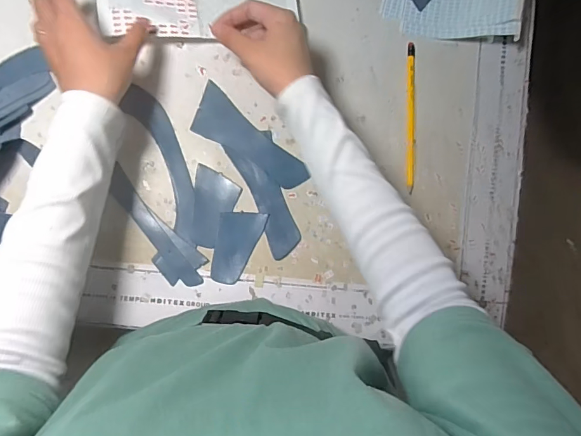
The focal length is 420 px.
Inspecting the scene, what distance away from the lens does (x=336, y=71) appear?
0.49 metres

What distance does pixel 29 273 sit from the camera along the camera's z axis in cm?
30.9

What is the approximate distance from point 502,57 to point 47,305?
55.4 centimetres

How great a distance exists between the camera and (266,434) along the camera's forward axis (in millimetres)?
194

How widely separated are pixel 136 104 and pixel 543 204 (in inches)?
65.09

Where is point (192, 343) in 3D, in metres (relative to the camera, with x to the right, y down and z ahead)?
(-0.070, 0.090, 0.298)

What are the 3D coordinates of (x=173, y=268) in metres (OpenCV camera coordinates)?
(-0.126, 0.054, 0.453)

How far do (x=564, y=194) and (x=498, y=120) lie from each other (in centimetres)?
133.4

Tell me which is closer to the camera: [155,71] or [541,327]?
[155,71]

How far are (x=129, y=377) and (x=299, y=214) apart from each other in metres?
0.27

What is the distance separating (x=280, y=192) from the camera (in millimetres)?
475

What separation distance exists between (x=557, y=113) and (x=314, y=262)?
5.227ft

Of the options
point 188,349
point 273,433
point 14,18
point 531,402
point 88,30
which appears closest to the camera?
point 273,433

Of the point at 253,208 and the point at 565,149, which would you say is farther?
the point at 565,149

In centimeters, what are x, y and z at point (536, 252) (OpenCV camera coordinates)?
(94.6, 13.3, 160.9)

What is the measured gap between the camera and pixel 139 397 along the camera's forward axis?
21.6cm

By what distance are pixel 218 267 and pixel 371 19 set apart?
342 millimetres

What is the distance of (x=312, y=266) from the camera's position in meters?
0.48

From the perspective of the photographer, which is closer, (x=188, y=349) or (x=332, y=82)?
(x=188, y=349)

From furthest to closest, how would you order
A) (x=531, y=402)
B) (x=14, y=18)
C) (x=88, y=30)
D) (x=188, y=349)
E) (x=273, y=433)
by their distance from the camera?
(x=14, y=18), (x=88, y=30), (x=188, y=349), (x=531, y=402), (x=273, y=433)

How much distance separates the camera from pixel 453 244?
1.646 feet

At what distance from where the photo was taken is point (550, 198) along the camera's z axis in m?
1.62

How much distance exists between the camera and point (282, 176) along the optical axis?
0.47 meters
